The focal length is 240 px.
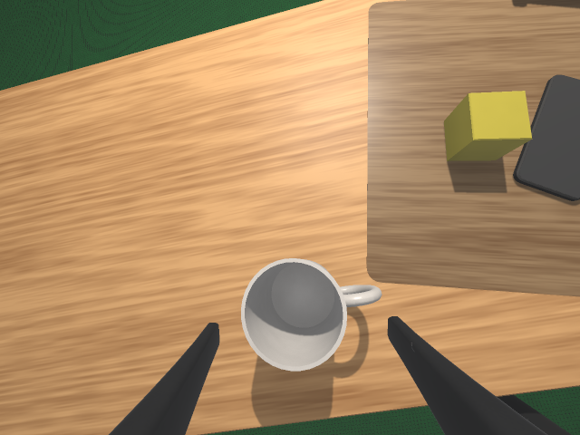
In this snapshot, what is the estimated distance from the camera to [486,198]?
0.284 m

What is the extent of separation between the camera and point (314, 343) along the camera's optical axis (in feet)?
0.708

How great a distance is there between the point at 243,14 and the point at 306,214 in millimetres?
1816

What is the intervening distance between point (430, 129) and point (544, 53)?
174 millimetres

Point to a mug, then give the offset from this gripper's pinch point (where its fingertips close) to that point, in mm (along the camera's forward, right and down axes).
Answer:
(298, 313), offset (164, 3, 57)

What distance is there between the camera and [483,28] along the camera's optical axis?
0.323 metres

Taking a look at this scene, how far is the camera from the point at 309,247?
299 mm

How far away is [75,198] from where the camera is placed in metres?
0.353

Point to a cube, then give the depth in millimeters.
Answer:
(487,126), 245 millimeters

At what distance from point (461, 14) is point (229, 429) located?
603 millimetres

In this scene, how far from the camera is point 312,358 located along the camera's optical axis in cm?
18.4

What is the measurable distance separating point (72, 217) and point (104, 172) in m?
0.077

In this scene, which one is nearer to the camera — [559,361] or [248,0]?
[559,361]

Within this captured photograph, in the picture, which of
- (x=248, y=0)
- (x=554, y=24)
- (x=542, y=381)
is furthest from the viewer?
(x=248, y=0)

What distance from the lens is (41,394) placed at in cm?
30.7

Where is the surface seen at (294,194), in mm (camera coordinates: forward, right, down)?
(314, 5, -30)

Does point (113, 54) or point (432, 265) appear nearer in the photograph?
point (432, 265)

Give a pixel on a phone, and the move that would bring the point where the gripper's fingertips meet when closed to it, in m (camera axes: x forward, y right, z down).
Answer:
(554, 141), offset (0.159, 0.298, -0.143)

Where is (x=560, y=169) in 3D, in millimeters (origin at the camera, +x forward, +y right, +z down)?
(272, 305, -54)

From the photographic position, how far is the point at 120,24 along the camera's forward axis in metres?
1.657
